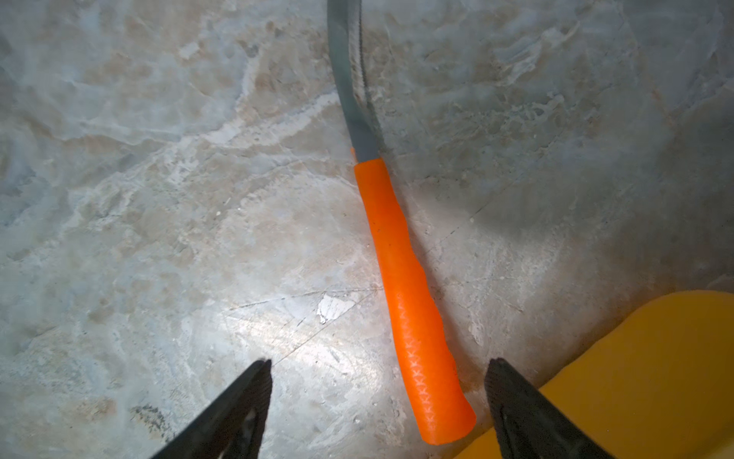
Q: Which side of the image, left or right, is nearer to the yellow tray located at (635, 378)?
A: Right
Q: Suppose the picture is rotated 270 degrees clockwise. Is the yellow tray located at (635, 378) then in the top or bottom half?
A: Top
